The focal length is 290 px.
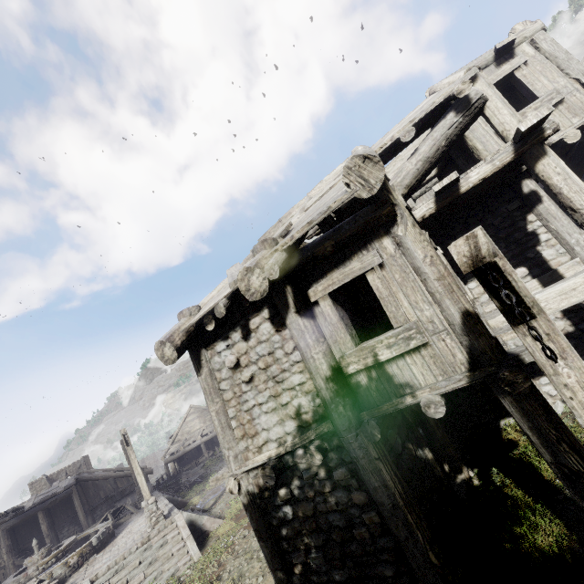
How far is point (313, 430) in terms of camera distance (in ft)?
15.8

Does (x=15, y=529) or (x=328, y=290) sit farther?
(x=15, y=529)

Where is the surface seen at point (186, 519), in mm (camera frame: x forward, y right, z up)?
(13758, -4966, -10727)

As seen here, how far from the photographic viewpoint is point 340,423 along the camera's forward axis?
14.9ft

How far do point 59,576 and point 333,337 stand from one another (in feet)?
61.0

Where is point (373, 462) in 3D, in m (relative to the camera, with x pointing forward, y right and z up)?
(4.31, 1.21, -2.51)

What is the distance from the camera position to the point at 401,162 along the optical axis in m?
10.8

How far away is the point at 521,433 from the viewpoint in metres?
7.16

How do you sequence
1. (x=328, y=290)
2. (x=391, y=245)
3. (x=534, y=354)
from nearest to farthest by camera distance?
(x=534, y=354) < (x=391, y=245) < (x=328, y=290)

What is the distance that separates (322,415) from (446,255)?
5.88 metres

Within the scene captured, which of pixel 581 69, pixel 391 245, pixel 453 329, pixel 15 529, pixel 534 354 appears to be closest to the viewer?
pixel 534 354

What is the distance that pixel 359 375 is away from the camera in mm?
4664

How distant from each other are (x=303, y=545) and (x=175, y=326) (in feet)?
15.1

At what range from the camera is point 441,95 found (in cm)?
577

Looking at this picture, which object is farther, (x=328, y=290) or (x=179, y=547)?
(x=179, y=547)

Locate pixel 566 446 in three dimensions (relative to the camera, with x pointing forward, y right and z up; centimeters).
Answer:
(335, 315, -177)

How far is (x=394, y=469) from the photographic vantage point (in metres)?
4.38

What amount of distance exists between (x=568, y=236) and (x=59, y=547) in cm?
2625

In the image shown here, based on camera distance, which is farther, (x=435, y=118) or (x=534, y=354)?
(x=435, y=118)

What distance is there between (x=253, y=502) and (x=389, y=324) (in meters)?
5.81

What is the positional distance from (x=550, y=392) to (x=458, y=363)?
17.2 ft

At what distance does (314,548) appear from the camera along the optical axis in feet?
16.1

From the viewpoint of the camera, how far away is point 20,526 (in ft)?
79.1
